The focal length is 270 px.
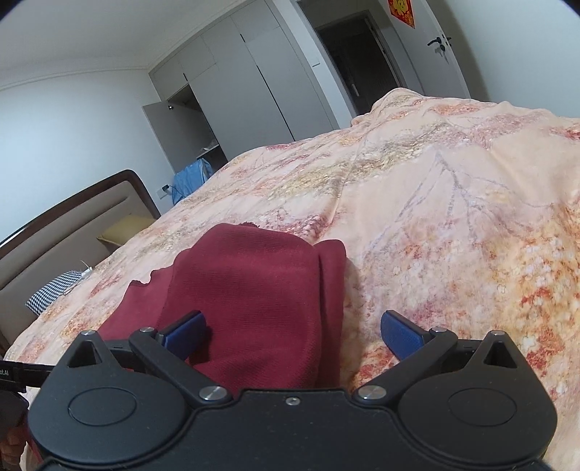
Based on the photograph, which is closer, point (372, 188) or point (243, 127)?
point (372, 188)

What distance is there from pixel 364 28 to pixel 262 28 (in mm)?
1930

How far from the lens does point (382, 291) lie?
0.15 m

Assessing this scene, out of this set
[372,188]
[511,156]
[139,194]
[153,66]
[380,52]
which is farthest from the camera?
[380,52]

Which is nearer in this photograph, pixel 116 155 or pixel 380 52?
pixel 116 155

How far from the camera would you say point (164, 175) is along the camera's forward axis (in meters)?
2.65

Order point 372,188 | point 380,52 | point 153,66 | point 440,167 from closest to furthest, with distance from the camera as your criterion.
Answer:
point 440,167 < point 372,188 < point 153,66 < point 380,52

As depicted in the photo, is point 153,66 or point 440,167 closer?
point 440,167

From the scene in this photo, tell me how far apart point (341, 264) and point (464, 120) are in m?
0.36

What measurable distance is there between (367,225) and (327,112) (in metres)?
2.65

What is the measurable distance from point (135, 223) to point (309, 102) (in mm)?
1993

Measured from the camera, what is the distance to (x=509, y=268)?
0.358 feet

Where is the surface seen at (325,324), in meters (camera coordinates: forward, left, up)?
(0.127, -0.016, -0.036)

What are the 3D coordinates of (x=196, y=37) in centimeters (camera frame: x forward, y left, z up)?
(228.3, 111.7, 246.4)

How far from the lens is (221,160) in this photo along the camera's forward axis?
3092mm

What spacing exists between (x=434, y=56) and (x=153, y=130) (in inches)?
115.11

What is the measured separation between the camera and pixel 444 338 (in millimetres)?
76

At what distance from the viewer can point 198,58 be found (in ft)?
7.95

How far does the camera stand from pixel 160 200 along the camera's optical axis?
2.55 metres

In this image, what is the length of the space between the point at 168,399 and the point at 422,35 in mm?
2522

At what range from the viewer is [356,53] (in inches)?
128.59

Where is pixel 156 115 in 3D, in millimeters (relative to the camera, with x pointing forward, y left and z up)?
(2650, 1613, 1597)

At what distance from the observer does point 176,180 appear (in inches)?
104.75
